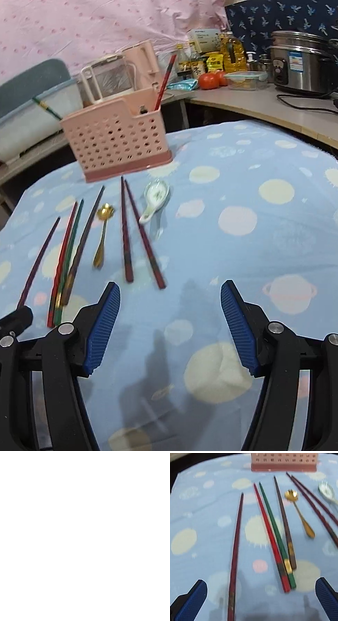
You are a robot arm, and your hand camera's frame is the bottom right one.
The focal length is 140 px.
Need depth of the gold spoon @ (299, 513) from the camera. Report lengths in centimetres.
From the viewpoint of this photo, the gold spoon @ (299, 513) is 23.8 cm away.
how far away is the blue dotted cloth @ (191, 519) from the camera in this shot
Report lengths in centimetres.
The blue dotted cloth @ (191, 519) appears at a camera distance of 25.2 cm.
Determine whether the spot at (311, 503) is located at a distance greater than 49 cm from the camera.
no
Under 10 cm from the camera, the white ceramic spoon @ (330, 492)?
no
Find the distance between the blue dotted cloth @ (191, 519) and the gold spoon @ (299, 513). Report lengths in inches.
distance from the blue dotted cloth @ (191, 519) to the gold spoon @ (299, 513) is roughly 8.0 in
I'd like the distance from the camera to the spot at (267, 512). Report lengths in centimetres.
Relative to the camera, the spot at (267, 512) sits at a depth of 24.3 cm.
